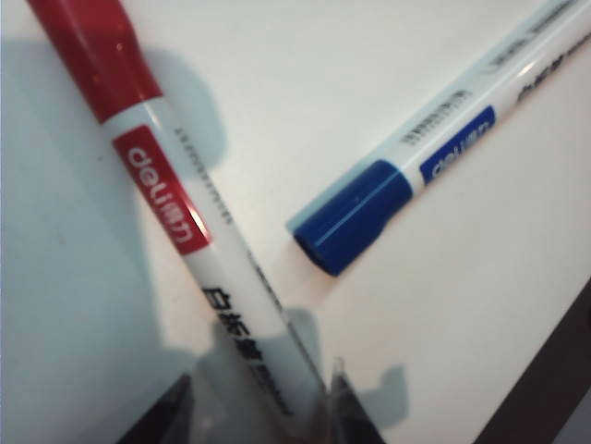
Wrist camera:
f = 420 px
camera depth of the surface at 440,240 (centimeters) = 13
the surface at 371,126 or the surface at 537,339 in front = surface at 371,126
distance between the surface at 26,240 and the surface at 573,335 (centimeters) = 18
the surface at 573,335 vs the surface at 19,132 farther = surface at 573,335
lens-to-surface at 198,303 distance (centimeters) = 11
